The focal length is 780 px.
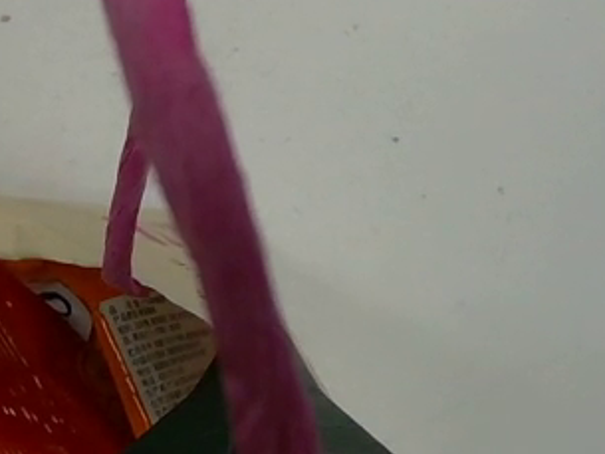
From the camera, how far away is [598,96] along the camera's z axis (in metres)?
0.561

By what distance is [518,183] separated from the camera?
515 millimetres

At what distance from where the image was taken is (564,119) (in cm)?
54.4

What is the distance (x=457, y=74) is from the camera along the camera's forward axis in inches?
20.94

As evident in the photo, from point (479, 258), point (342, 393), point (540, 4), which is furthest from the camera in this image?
point (540, 4)

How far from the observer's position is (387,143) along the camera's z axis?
497 millimetres

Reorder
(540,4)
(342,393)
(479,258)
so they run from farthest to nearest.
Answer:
(540,4), (479,258), (342,393)

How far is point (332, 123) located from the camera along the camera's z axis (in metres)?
0.491

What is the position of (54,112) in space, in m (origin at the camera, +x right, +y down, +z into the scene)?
(-0.142, -0.066, 0.442)

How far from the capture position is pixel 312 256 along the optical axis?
45.6 centimetres

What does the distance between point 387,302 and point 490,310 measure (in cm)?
6.7

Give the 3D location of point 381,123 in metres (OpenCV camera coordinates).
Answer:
(0.050, -0.065, 0.501)

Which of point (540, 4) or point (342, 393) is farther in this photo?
point (540, 4)

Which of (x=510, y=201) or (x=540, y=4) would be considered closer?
(x=510, y=201)

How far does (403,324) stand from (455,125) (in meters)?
0.142

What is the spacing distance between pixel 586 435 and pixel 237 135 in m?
0.274

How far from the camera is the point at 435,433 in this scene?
17.35 inches

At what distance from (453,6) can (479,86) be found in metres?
0.063

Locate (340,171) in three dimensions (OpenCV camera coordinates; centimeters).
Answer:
(2.2, -3.4, 48.1)

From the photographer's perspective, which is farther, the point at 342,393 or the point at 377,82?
the point at 377,82

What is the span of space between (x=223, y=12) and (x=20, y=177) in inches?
6.61

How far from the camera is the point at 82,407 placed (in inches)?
8.82

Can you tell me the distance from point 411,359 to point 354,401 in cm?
4.4
